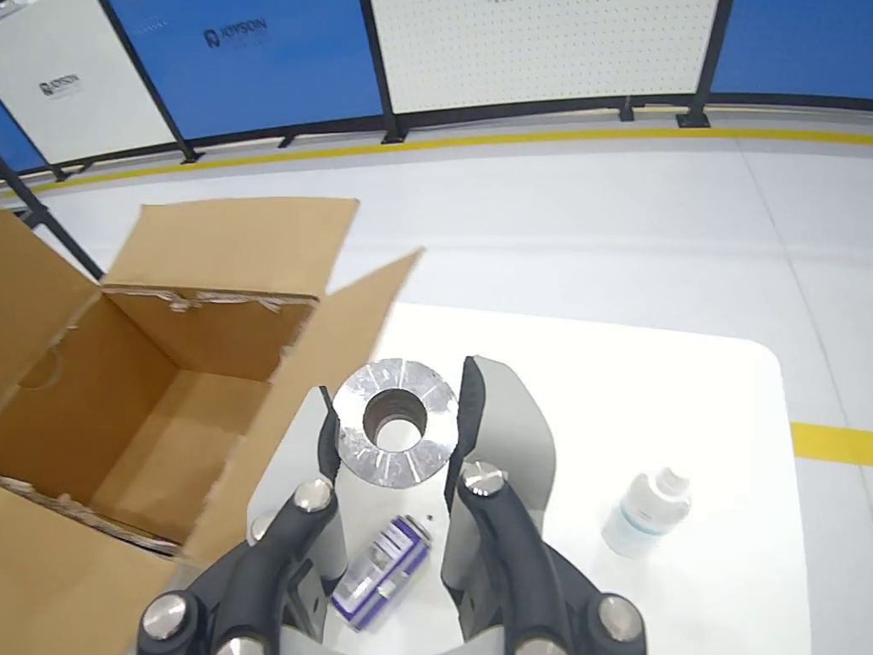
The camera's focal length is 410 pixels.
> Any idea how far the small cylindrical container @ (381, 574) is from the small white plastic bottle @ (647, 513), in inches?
approx 8.1 in
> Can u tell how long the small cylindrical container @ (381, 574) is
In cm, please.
Around 9.4 cm long.
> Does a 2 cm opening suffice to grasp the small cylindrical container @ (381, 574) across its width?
no
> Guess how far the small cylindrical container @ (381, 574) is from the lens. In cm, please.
The small cylindrical container @ (381, 574) sits about 33.0 cm away.
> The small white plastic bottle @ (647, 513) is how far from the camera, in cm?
The camera is 28.1 cm from the small white plastic bottle @ (647, 513).
